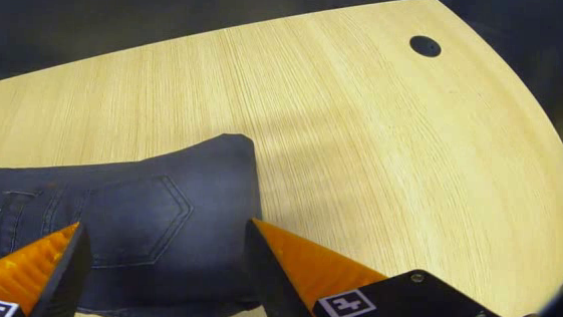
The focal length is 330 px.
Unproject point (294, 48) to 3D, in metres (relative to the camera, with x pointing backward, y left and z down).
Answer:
(-0.468, -0.027, -0.185)

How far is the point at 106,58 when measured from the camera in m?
0.460

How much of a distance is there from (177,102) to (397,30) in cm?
39.9

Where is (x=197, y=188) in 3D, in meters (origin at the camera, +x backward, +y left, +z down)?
(-0.272, 0.071, 0.030)

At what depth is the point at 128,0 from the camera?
380mm

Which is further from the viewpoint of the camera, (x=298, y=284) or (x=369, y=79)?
(x=369, y=79)

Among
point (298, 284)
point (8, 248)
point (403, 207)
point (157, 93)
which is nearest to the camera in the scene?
point (298, 284)

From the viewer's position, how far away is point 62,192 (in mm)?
267

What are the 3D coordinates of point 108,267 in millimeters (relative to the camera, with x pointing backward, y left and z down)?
(-224, 128, 108)

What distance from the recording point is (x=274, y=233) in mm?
154

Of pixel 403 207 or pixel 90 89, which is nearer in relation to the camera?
pixel 403 207

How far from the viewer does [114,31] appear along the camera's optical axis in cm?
42.8

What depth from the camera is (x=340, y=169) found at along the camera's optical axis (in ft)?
1.154

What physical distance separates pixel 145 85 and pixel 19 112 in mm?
230

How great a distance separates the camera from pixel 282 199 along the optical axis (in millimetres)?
330

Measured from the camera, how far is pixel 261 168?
351 millimetres

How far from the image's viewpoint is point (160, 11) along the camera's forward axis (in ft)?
1.367

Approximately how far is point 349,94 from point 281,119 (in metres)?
0.105

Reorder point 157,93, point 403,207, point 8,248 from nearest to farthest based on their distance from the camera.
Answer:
point 8,248, point 403,207, point 157,93

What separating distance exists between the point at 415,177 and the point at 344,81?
0.180m

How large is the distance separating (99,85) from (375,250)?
454 mm

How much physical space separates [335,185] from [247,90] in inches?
7.29

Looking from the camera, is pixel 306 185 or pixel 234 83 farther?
pixel 234 83
